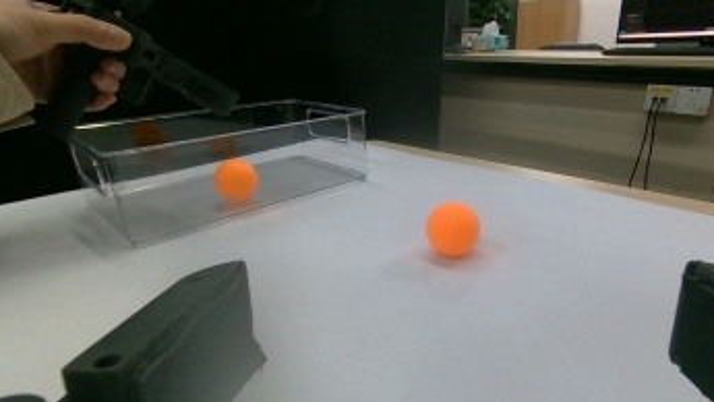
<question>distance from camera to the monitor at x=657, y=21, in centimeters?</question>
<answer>157.6 cm</answer>
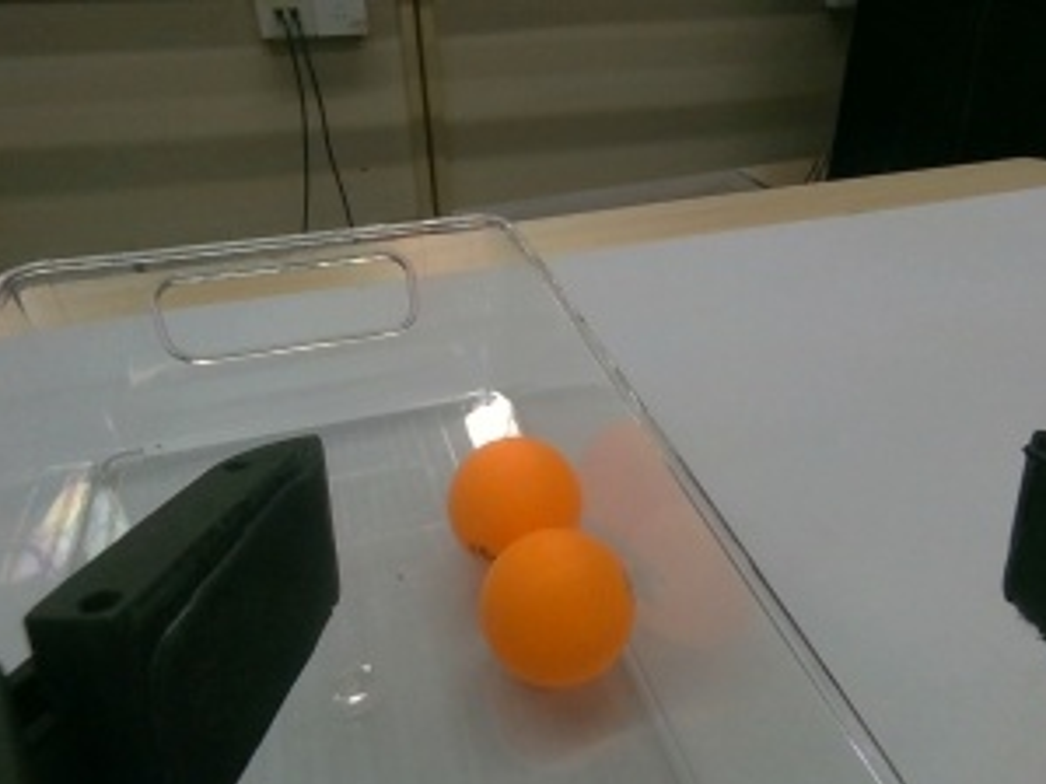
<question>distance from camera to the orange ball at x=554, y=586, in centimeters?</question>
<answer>18.3 cm</answer>
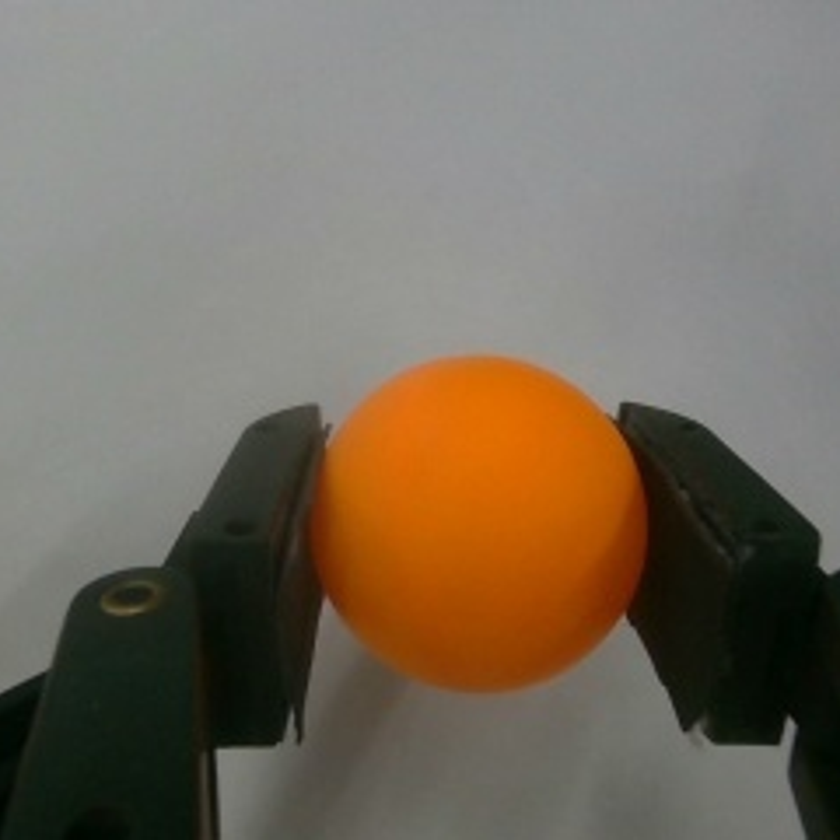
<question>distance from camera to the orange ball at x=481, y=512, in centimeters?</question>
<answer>6.9 cm</answer>
